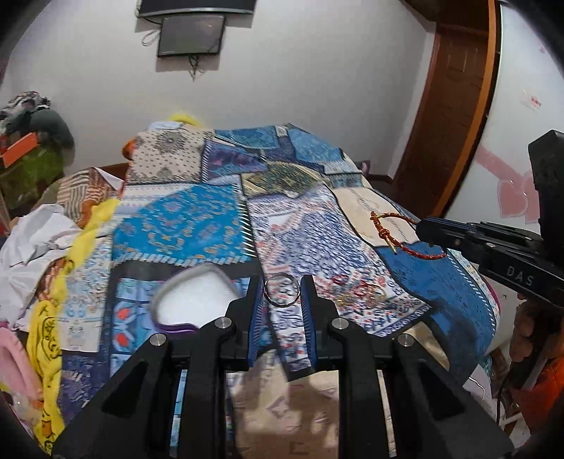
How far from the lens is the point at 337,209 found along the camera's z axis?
1.190ft

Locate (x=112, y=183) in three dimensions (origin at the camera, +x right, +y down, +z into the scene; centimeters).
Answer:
(-74.3, -19.4, 71.4)

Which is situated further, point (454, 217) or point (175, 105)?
point (175, 105)

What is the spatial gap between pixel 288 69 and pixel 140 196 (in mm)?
1324

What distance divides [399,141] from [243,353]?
2.471 metres

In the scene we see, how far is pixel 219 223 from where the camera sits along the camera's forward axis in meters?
0.330

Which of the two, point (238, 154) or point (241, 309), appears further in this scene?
point (238, 154)

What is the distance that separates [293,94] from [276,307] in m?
1.553

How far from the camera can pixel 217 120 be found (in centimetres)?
131.3

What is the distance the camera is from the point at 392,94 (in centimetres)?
155.2

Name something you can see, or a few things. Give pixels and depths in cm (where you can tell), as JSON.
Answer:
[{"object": "wooden door", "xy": [455, 106]}, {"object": "blue patchwork quilt", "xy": [212, 219], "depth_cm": 33.6}, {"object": "thin silver ring", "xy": [282, 290]}, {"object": "purple heart-shaped jewelry box", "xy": [196, 300], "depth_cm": 20.6}]

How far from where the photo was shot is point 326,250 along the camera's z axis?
0.271 m

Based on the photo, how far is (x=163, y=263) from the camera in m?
0.251

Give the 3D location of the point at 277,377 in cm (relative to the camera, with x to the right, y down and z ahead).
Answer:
(-0.4, 11.8, 14.2)

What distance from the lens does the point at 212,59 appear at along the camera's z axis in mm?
1012

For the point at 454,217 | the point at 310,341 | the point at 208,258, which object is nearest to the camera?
the point at 310,341

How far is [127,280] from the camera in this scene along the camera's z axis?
8.36 inches

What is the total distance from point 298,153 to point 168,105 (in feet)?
3.360
